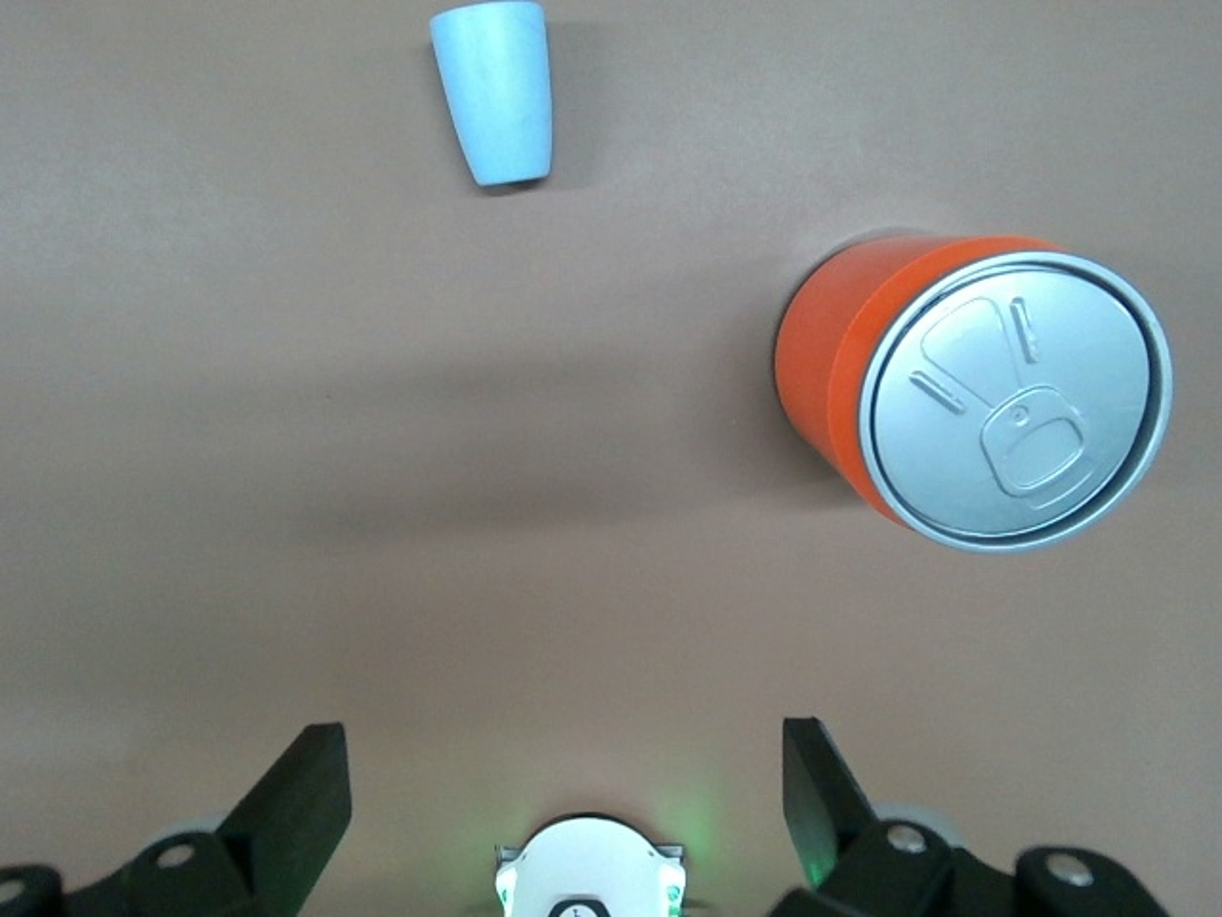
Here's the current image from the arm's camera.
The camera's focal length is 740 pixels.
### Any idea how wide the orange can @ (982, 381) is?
Best guess: 9 inches.

